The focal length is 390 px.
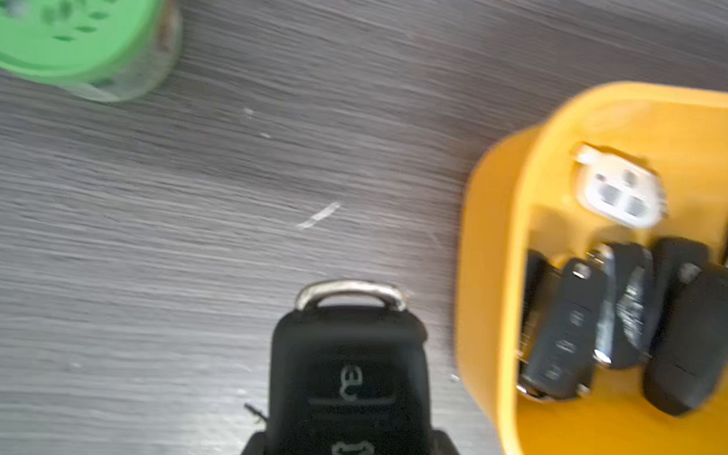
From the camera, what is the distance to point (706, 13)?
249 millimetres

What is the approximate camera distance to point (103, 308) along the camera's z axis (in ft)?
0.559

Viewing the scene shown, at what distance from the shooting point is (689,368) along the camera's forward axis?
21.3 cm

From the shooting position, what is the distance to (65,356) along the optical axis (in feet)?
0.549

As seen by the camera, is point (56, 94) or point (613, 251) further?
point (613, 251)

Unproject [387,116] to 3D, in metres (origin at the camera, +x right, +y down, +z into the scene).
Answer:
(0.011, -0.052, 0.200)

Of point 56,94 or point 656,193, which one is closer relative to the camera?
point 56,94

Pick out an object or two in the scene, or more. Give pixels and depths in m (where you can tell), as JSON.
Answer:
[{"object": "tabletop", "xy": [74, 259], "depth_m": 0.166}, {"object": "yellow storage box", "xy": [484, 272]}, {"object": "car key", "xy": [347, 376]}]

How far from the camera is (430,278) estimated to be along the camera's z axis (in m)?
0.212

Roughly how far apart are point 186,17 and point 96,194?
0.276 feet

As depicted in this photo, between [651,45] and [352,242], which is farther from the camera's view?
[651,45]

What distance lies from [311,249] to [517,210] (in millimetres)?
96

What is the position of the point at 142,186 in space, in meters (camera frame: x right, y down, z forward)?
(-0.100, -0.017, 0.172)

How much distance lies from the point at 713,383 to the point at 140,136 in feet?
0.997

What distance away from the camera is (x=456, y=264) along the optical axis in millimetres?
215

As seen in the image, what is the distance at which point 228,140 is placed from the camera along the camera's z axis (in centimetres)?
18.0

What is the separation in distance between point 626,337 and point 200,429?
22.6 cm

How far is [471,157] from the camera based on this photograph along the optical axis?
0.701 ft
